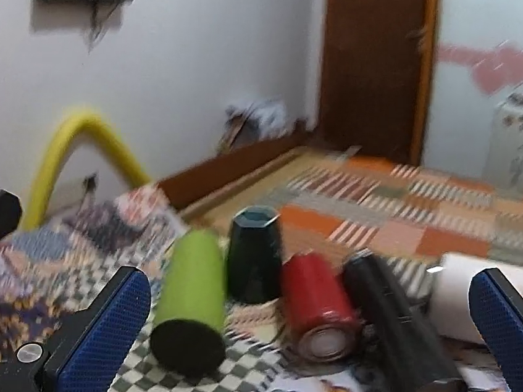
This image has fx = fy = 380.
need width of the red cup
Measure in cm. Answer: 5.9 centimeters
i need the depth for the red cup
Measure in cm. Answer: 29.3 centimeters
